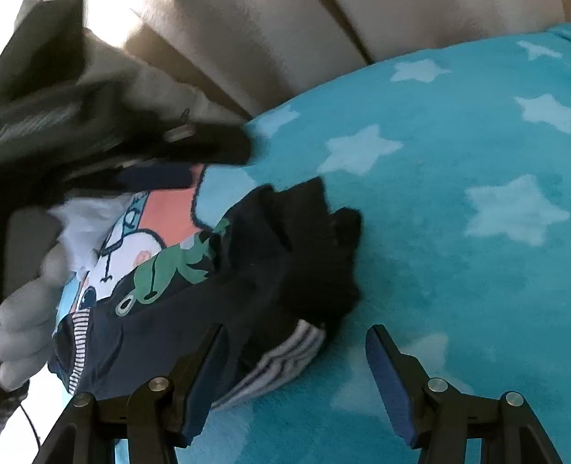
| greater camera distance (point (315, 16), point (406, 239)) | point (315, 16) |
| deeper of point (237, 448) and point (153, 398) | point (237, 448) |
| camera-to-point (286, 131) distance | 249 mm |
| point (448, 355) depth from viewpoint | 97 mm |
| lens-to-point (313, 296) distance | 103 mm |
